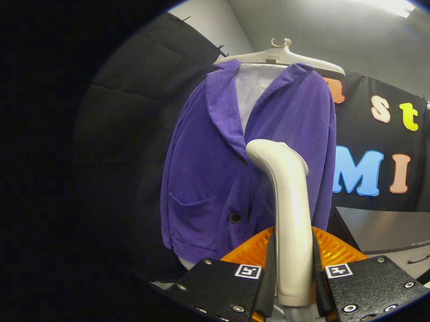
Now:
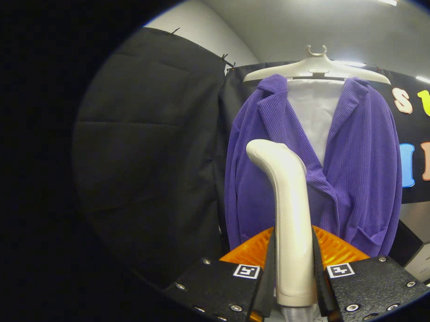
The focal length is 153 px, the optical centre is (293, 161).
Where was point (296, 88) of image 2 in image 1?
[245, 70]
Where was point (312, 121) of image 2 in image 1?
[248, 96]
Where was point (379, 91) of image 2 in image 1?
[358, 96]
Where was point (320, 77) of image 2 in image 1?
[271, 63]
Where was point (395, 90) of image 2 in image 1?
[374, 98]
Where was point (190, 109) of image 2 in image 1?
[174, 89]
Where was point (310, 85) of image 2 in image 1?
[257, 68]
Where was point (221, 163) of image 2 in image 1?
hidden
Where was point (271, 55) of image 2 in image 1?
hidden
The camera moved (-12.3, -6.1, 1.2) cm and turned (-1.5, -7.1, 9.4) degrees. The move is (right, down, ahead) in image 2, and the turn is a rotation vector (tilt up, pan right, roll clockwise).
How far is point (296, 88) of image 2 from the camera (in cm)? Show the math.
Match in image 1: (245, 70)
Lens distortion: too large to triangulate
Depth by eye ≈ 29.2 cm
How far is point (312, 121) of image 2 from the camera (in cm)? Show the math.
Match in image 1: (248, 96)
Lens distortion: too large to triangulate
Depth by eye ≈ 28.5 cm
